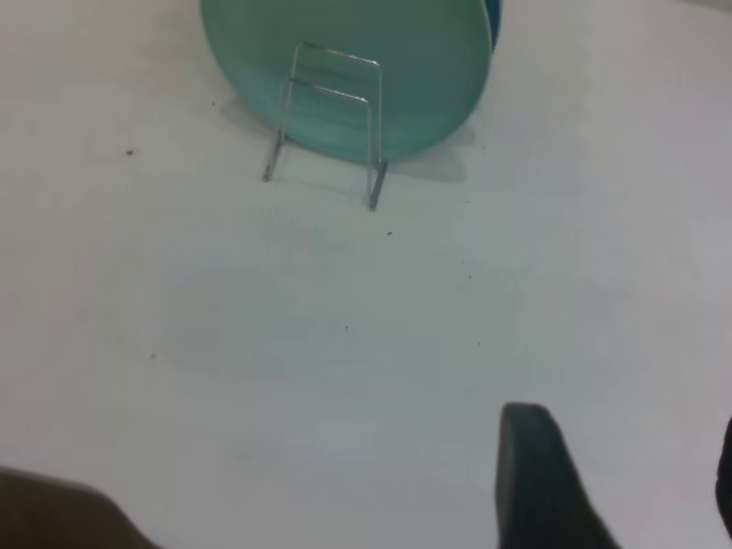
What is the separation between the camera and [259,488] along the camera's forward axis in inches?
16.27

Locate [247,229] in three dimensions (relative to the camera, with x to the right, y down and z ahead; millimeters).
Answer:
(-82, -37, 508)

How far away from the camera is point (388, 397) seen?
0.45m

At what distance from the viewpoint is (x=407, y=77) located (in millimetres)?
503

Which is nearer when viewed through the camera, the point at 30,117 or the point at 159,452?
the point at 159,452

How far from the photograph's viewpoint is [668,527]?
424 mm

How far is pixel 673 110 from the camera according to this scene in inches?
24.06

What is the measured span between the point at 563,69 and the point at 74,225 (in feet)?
1.42

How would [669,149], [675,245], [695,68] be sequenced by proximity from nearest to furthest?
[675,245], [669,149], [695,68]

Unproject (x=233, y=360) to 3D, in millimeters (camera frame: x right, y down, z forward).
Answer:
(-82, 53, 454)

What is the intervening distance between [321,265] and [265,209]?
6.4 centimetres

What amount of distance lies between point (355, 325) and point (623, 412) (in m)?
0.19

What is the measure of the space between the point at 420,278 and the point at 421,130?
0.11 metres

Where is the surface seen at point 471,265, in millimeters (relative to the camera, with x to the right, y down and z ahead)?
(82, -11, 509)

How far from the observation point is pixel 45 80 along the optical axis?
56.4 cm

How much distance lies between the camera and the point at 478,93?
47.4cm

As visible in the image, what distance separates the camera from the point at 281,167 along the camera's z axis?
54.0 cm

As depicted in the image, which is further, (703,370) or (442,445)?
(703,370)

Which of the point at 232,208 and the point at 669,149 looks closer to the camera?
the point at 232,208

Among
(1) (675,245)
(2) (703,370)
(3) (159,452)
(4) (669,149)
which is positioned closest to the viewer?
(3) (159,452)

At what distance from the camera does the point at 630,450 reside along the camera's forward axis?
44.7cm

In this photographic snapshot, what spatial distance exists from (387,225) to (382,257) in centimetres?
2.9

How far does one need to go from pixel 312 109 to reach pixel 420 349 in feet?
0.68
